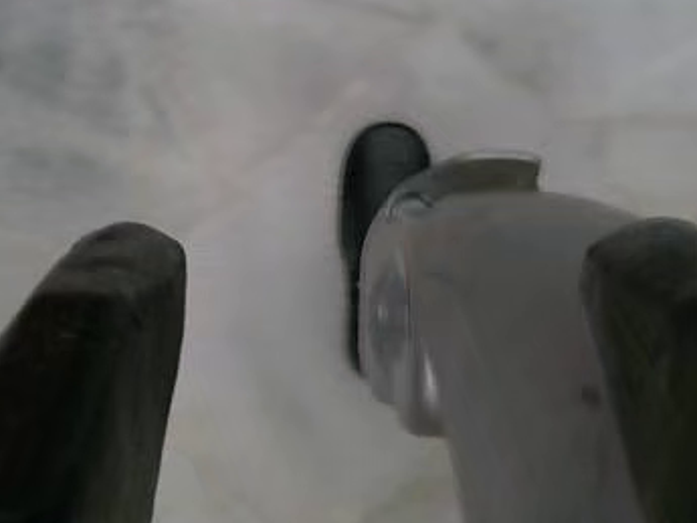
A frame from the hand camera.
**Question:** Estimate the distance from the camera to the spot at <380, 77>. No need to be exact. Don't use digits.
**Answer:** Sixty centimetres.

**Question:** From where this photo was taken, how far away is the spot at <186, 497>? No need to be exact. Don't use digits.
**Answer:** Sixty-eight centimetres.

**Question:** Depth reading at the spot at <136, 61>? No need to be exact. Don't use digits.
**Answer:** Sixty centimetres.

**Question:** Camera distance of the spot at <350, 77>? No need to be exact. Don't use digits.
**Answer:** Sixty centimetres.

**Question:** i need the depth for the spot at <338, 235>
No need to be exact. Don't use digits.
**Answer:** Sixty-three centimetres.

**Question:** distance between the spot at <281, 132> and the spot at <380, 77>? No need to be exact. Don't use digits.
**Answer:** Eight centimetres.

